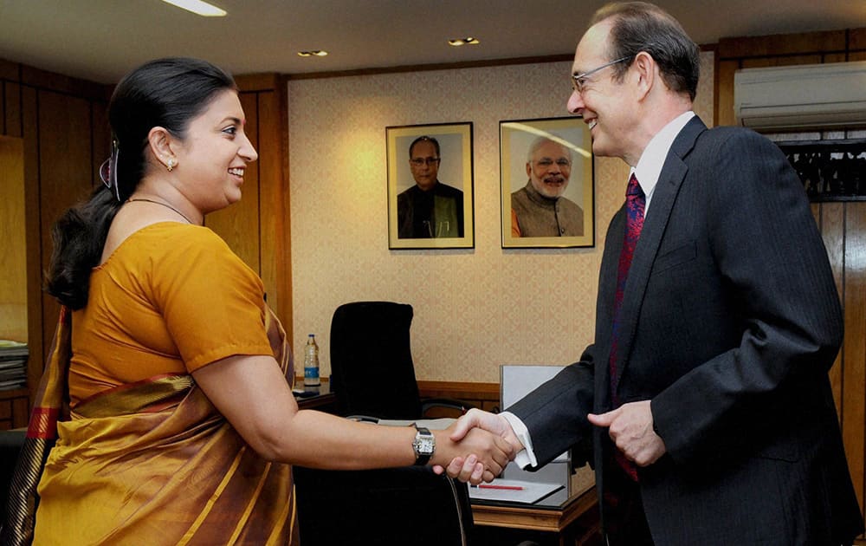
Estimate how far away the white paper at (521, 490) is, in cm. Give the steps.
Edge pixels: (468, 487), (554, 493)
Physical span across the line of sight ~ 29.5 cm
Apparent span = sqrt((554 - 468)**2 + (493 - 487)**2) = 86 px
Focal length ~ 890 px
Distance = focal length * physical span / apparent span = 890 * 29.5 / 86 = 305.3 cm
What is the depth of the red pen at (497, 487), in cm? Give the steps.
Edge pixels: (477, 485), (524, 488)
Physical span across the line of sight ~ 16.5 cm
Apparent span = sqrt((524 - 477)**2 + (488 - 485)**2) = 47 px
Distance = focal length * physical span / apparent span = 890 * 16.5 / 47 = 312.4 cm
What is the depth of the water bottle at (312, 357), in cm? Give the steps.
Edge pixels: (312, 333), (312, 387)
Physical span across the line of sight ~ 36.7 cm
Apparent span = 387 - 333 = 54 px
Distance = focal length * physical span / apparent span = 890 * 36.7 / 54 = 604.9 cm
